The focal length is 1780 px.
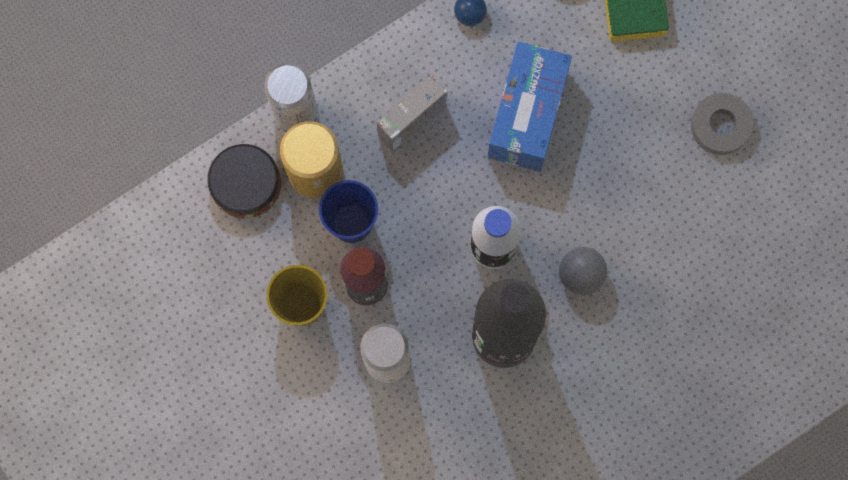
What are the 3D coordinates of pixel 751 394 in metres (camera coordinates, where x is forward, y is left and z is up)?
(2.083, -0.383, -0.181)

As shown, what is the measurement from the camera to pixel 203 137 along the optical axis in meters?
3.06

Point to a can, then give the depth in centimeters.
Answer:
[385, 353], 196.0 centimeters

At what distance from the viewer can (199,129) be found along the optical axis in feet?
10.05

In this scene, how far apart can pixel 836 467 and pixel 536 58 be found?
3.893 feet

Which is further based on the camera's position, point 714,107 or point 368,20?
point 368,20

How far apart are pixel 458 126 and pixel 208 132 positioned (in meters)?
1.01

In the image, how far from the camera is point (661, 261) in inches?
83.15

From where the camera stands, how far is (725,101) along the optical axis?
2127mm

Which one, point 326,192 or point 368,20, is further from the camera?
point 368,20

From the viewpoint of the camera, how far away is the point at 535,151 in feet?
6.77

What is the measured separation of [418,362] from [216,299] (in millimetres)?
250

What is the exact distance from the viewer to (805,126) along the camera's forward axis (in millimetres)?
2140

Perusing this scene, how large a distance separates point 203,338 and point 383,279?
24.3 cm

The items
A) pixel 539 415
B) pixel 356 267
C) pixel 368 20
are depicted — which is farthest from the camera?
pixel 368 20

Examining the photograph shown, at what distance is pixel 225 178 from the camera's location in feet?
6.88

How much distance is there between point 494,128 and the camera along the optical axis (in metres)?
2.07

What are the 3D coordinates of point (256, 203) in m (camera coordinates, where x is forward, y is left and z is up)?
(2.093, 0.197, 0.043)
